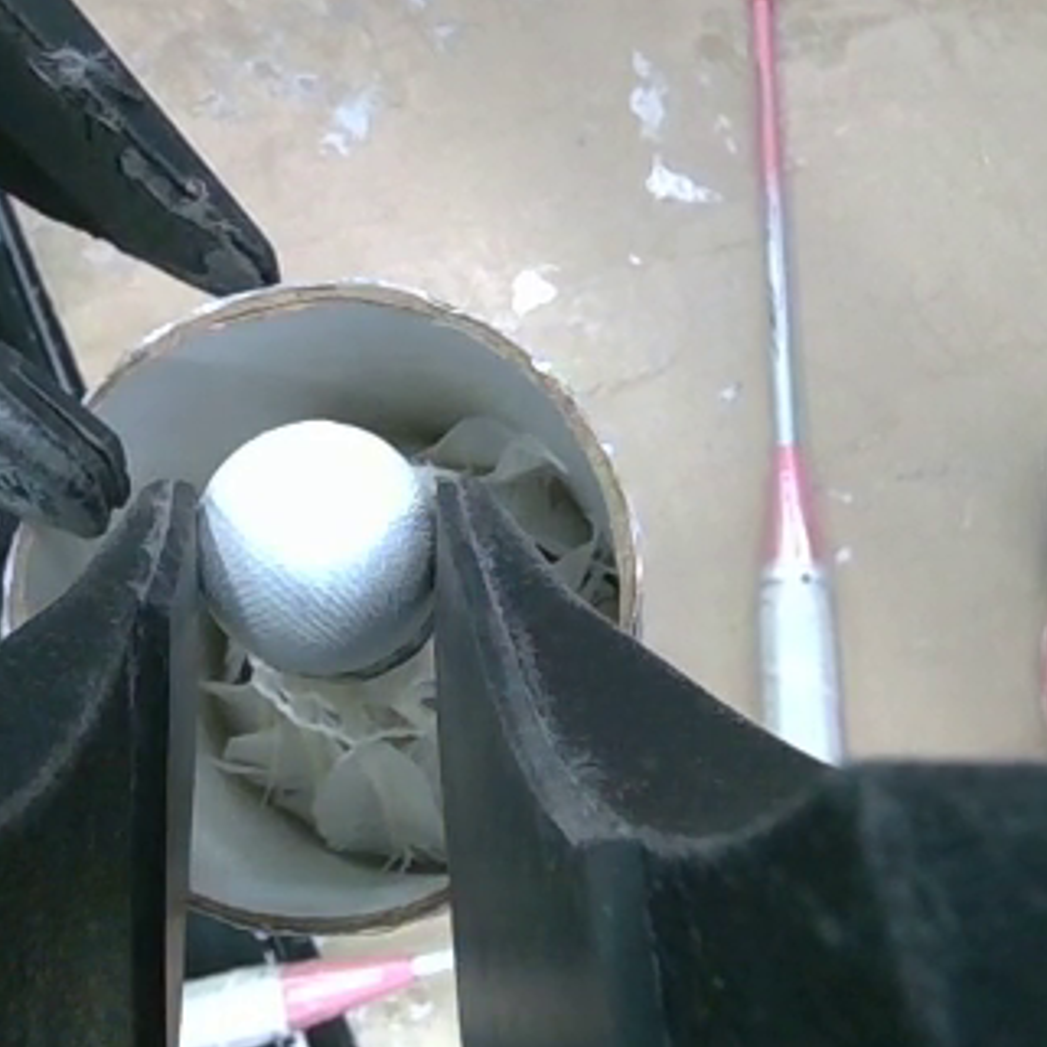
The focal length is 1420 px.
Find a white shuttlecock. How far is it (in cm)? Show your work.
Position in the image: (314, 497)
Opposite edges: (316, 422), (316, 676)
Apparent size = 676 − 422 = 254 px
Actual size ≈ 2.6 cm
Distance = focal length × actual size / apparent size = 1420 × 2.6 / 254 = 14.5 cm
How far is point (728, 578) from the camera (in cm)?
51.1
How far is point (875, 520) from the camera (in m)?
0.506
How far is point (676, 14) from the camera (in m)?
0.581
